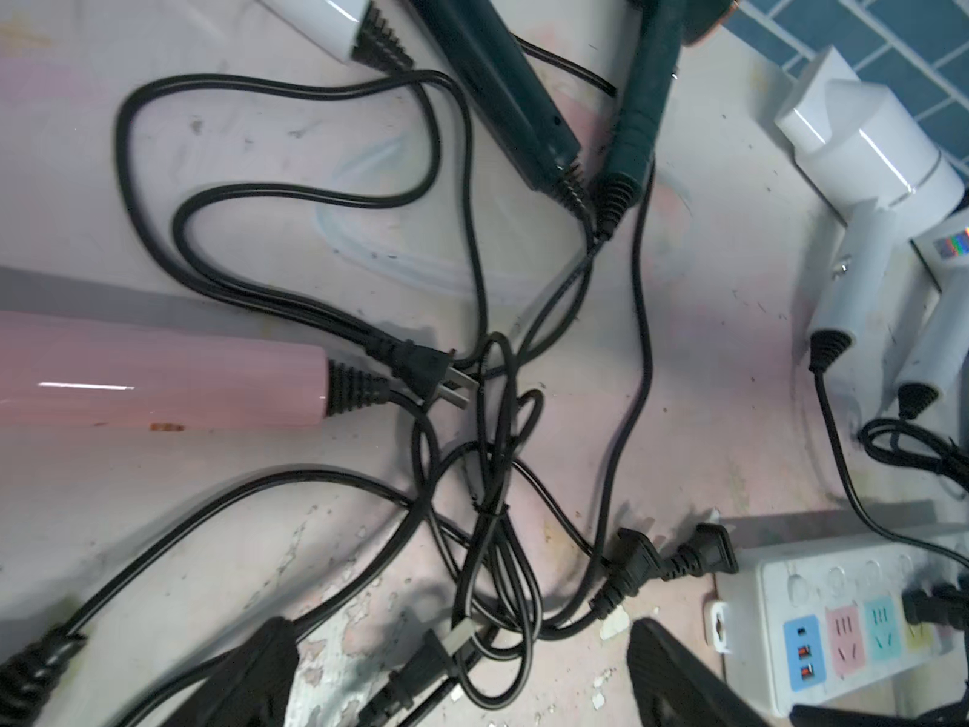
Want the power strip at pixel 810,632 farther from the image centre? Push it from which side, left or right?
left
Because of the power strip at pixel 810,632, which side of the frame is the risky lane, right or left?
right
